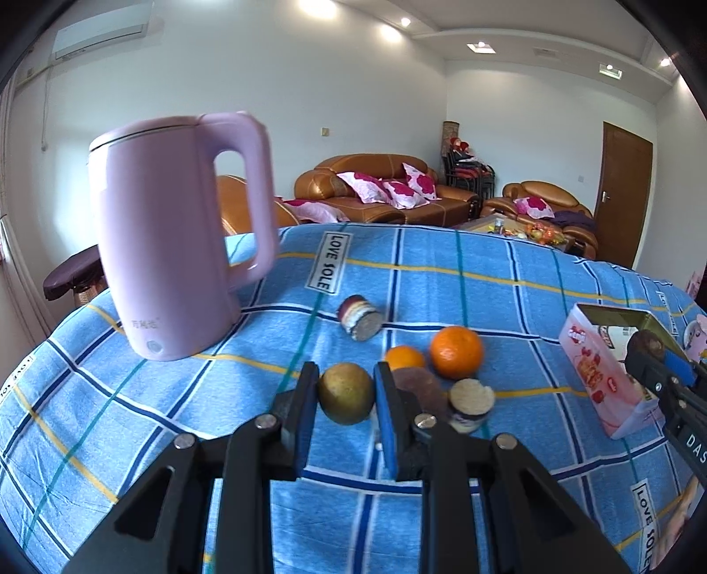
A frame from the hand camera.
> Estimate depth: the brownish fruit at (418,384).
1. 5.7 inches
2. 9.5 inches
1.
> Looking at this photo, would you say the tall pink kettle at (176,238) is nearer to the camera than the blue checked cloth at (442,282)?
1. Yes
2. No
1.
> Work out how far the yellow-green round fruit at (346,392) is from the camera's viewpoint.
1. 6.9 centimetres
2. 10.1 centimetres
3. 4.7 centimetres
2.
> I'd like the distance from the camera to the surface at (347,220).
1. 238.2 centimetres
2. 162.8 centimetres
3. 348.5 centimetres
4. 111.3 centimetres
2.
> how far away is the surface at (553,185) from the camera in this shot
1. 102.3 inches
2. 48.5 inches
1.
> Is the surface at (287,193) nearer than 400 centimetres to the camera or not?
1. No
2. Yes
2.
